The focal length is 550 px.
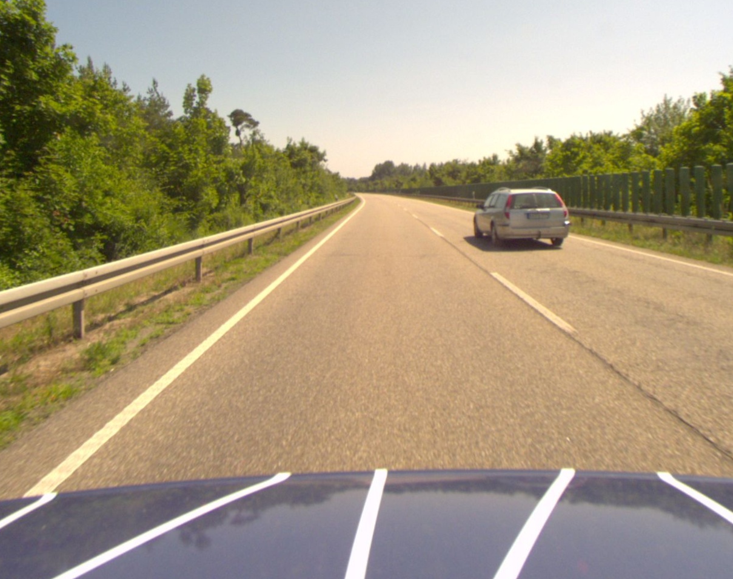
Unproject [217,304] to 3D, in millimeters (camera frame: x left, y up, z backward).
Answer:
(2333, -191, -8895)

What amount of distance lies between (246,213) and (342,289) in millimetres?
20874

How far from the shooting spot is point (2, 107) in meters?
12.7

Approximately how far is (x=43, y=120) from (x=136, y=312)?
22.9ft

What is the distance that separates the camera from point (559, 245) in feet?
34.2

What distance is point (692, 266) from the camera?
35.1 ft

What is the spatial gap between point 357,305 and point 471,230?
1364 cm

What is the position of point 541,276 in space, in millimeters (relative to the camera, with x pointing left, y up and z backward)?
(-3208, 262, -10125)

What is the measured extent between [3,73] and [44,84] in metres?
0.96

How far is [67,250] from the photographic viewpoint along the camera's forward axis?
11.7 meters

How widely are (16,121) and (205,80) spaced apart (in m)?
10.2

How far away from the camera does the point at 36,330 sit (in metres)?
5.37

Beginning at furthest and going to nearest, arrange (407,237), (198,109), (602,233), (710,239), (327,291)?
(198,109) → (407,237) → (710,239) → (602,233) → (327,291)

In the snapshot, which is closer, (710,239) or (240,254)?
(710,239)

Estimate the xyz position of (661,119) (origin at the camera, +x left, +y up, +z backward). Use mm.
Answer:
(-21360, 12227, -37862)

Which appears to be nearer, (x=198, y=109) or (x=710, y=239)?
(x=710, y=239)

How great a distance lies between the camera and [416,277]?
34.3 ft

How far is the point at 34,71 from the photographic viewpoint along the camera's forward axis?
41.2ft

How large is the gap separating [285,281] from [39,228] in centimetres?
462

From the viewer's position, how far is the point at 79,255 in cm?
1361

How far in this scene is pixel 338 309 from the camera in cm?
795

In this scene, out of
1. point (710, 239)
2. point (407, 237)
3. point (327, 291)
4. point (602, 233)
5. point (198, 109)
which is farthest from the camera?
point (198, 109)

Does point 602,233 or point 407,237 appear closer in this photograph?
point 602,233
